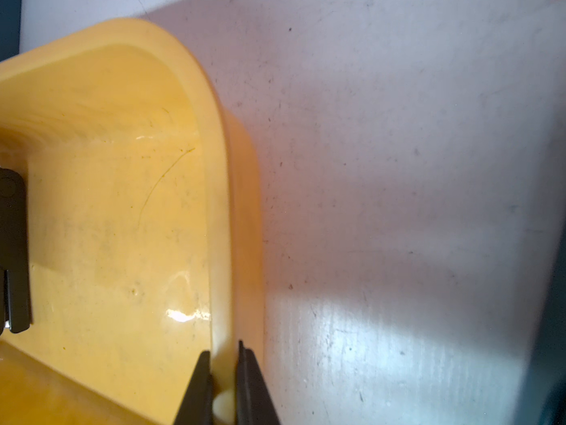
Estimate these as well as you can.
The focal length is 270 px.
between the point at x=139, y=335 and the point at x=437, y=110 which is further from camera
the point at x=139, y=335

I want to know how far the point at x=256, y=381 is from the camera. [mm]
about 78 mm

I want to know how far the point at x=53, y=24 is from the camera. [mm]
about 191 mm

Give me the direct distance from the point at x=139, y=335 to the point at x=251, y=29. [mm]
about 187 mm

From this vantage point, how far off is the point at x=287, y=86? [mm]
about 138 mm

